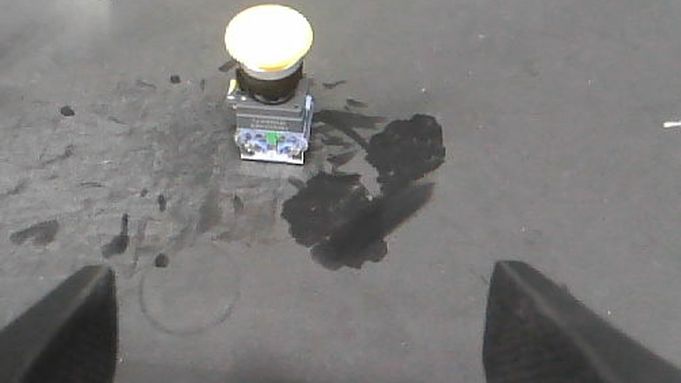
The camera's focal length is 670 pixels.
How far are you from the yellow button seen at (268, 37)? Measure from the fingertips. Measure in millimeters. A rough figure will do.
Answer:
192
